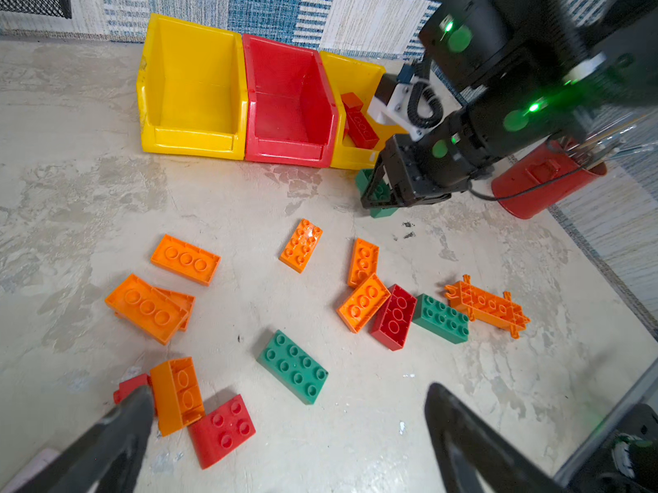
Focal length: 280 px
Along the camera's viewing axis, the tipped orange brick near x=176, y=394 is 21.3 cm out.
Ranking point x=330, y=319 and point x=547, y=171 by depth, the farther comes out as point x=547, y=171.
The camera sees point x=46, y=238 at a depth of 23.5 cm.
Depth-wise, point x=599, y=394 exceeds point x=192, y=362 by 19.9 cm.
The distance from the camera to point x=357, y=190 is 43.7 cm.
